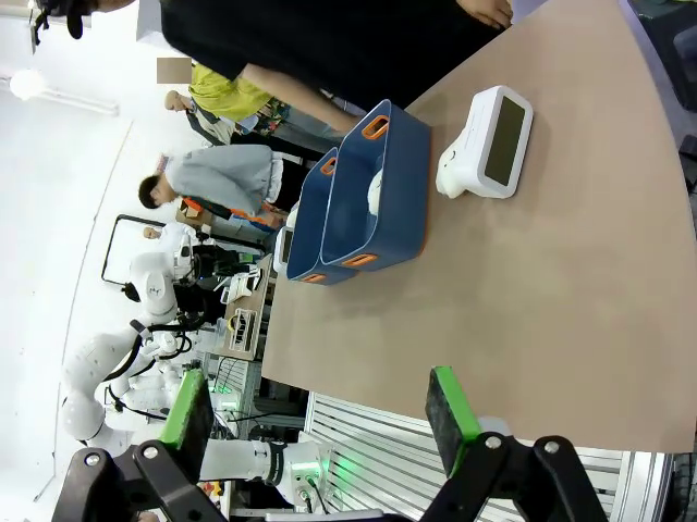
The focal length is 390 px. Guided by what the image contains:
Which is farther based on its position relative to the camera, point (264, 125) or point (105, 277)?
point (105, 277)

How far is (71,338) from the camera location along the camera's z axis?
399.3 cm

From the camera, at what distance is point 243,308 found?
2.37m

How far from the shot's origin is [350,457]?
0.92m

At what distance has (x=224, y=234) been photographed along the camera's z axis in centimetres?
530.1

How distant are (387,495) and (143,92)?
5.10 meters

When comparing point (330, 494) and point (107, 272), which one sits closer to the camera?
point (330, 494)

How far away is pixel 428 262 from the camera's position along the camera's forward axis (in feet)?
1.95

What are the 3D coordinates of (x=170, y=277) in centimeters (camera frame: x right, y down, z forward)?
(-48.8, 2.6, 100.2)

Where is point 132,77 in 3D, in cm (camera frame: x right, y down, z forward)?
(-260.5, -229.3, 384.6)

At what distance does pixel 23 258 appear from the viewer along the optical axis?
3733 mm

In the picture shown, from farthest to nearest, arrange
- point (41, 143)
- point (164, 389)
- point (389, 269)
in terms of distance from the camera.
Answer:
1. point (41, 143)
2. point (164, 389)
3. point (389, 269)

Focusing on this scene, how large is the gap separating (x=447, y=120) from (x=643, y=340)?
49.3 cm

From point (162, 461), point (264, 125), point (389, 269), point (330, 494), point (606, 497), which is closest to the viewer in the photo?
point (162, 461)

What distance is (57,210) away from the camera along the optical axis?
4.09 m

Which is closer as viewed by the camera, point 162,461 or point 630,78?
point 162,461

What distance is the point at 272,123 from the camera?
7.583 feet

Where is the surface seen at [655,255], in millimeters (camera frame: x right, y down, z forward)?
(275, -12, 279)

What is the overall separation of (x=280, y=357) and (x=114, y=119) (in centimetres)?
527.4

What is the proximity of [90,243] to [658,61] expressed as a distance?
5.48 metres

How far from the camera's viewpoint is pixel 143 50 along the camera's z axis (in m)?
3.43

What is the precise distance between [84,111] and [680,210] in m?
6.14

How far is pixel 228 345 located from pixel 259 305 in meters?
0.41
